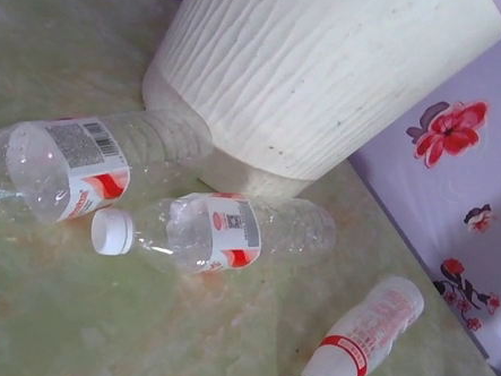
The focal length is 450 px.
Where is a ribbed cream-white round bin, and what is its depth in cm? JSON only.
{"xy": [295, 66], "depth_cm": 35.8}
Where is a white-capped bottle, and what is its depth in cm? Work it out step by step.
Pixel: (195, 232)
Edge pixels: (213, 194), (213, 270)
Size in the image = 270 - 194 = 76 px
Actual size ≈ 5.9 cm
Depth = focal length · actual size / size in the image = 450 · 5.9 / 76 = 34.9 cm
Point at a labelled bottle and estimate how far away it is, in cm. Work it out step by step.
Pixel: (361, 338)
Edge pixels: (331, 328), (371, 369)
Size in the image = √((371 - 331)² + (369 - 328)²) = 57 px
Actual size ≈ 4.9 cm
Depth = focal length · actual size / size in the image = 450 · 4.9 / 57 = 38.7 cm
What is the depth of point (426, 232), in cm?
70.9
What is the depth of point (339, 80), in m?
0.357
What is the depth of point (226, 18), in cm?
37.4
